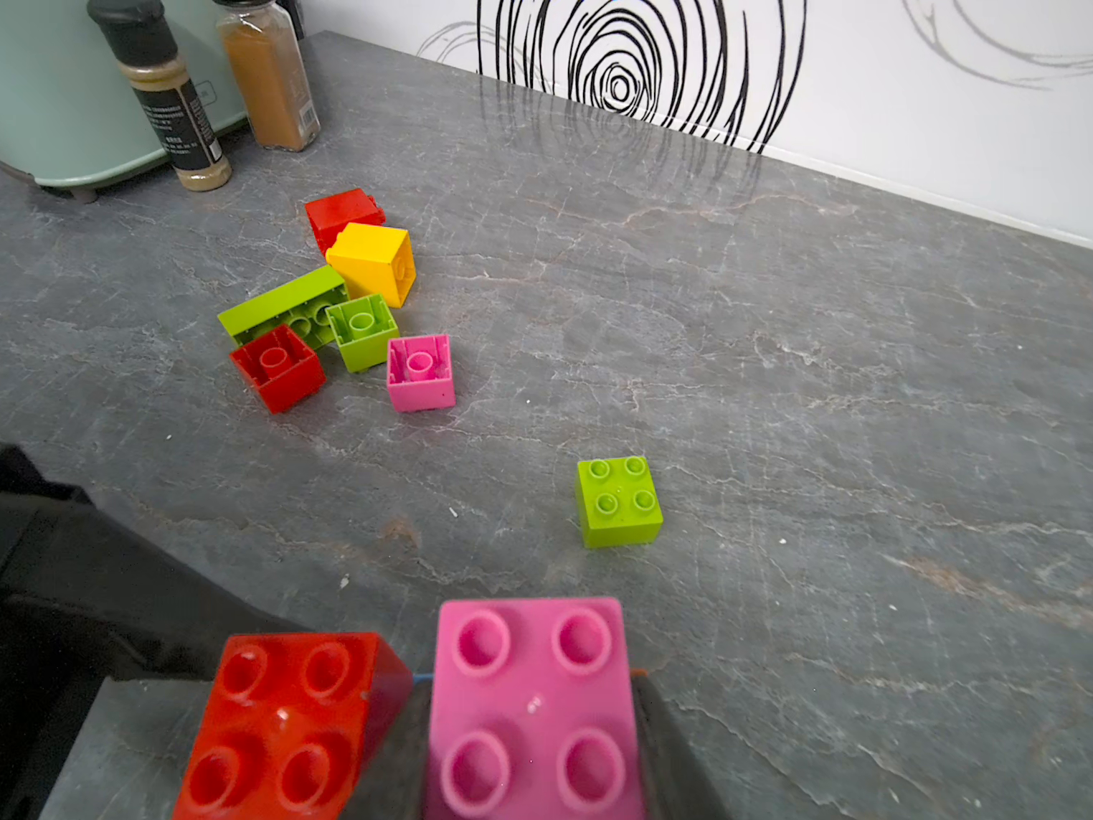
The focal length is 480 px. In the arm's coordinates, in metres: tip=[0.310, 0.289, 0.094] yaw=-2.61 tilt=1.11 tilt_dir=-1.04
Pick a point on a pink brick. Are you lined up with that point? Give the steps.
Pink brick: at (531, 715)
Spot straight below the gripper: (532, 703)
Gap right in the image ~ -0.001 m
Gap up in the image ~ -0.005 m
Image right, in the arm's axes = (cos(yaw), sin(yaw)) = (cos(-2.61), sin(-2.61)) = (-0.862, -0.507)
Image up, in the arm's axes = (-sin(yaw), cos(yaw)) = (0.507, -0.862)
Move = gap right * image right + gap up * image up = -0.001 * (-0.862, -0.507) + (-0.005) * (0.507, -0.862) = (-0.002, 0.005) m
Goal = tip + move = (0.310, 0.289) + (-0.002, 0.005) = (0.308, 0.294) m
Length of the move = sqrt((-0.002)**2 + 0.005**2) = 0.005 m
Lined up (within 0.02 m)? 0.005 < 0.02, so yes
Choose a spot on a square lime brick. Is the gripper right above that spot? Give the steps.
Square lime brick: at (617, 500)
Spot straight below the gripper: (532, 703)
Gap right in the image ~ 0.037 m
Gap up in the image ~ 0.085 m
Image right, in the arm's axes = (cos(yaw), sin(yaw)) = (cos(-2.61), sin(-2.61)) = (-0.862, -0.507)
Image up, in the arm's axes = (-sin(yaw), cos(yaw)) = (0.507, -0.862)
Move = gap right * image right + gap up * image up = 0.037 * (-0.862, -0.507) + 0.085 * (0.507, -0.862) = (0.011, -0.092) m
Goal = tip + move = (0.310, 0.289) + (0.011, -0.092) = (0.321, 0.197) m
Length of the move = sqrt(0.011**2 + (-0.092)**2) = 0.093 m
Lined up (within 0.02 m)? 0.093 >= 0.02, so no
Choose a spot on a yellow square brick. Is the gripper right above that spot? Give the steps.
Yellow square brick: at (368, 255)
Spot straight below the gripper: (532, 703)
Gap right in the image ~ -0.097 m
Gap up in the image ~ 0.228 m
Image right, in the arm's axes = (cos(yaw), sin(yaw)) = (cos(-2.61), sin(-2.61)) = (-0.862, -0.507)
Image up, in the arm's axes = (-sin(yaw), cos(yaw)) = (0.507, -0.862)
Move = gap right * image right + gap up * image up = -0.097 * (-0.862, -0.507) + 0.228 * (0.507, -0.862) = (0.199, -0.147) m
Goal = tip + move = (0.310, 0.289) + (0.199, -0.147) = (0.509, 0.142) m
Length of the move = sqrt(0.199**2 + (-0.147)**2) = 0.247 m
Lined up (within 0.02 m)? 0.247 >= 0.02, so no
